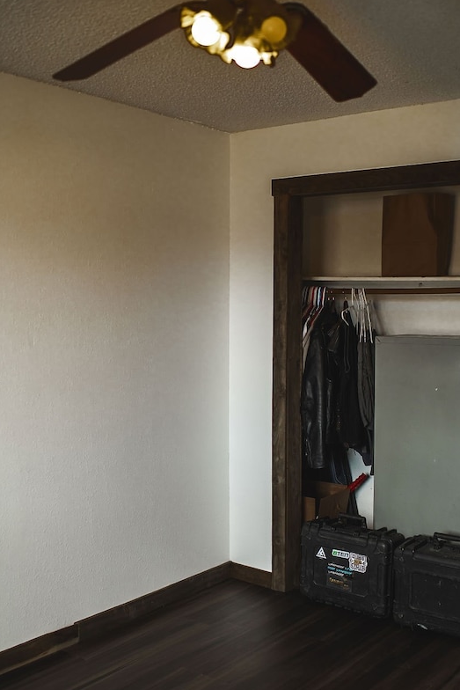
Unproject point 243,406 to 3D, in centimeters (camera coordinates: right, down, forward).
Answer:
(8, 37, 471)

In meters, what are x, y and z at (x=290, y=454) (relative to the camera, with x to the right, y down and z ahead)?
(0.34, 0.62, 4.48)

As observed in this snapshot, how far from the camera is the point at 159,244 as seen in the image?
4.26 m

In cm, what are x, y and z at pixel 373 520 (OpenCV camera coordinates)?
(82, 101, 452)

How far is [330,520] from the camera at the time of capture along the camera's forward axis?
4.41 metres

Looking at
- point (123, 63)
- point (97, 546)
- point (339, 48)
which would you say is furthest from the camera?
point (97, 546)

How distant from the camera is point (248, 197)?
15.2 ft

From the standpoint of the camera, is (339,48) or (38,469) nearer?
(339,48)

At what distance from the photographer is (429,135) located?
13.1 ft

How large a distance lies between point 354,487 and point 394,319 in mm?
1028

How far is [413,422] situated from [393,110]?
1.65m

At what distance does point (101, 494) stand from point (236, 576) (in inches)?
48.4

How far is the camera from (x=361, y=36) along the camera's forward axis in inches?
117

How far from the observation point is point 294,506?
4508mm

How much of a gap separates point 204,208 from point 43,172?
1159mm

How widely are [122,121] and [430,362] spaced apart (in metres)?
2.03

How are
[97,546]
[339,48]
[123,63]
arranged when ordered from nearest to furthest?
[339,48]
[123,63]
[97,546]

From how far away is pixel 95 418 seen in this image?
3.91m

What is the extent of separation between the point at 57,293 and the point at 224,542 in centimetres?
194

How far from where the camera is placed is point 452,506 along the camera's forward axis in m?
4.14

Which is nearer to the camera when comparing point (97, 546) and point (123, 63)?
point (123, 63)

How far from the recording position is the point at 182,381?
4.44 m
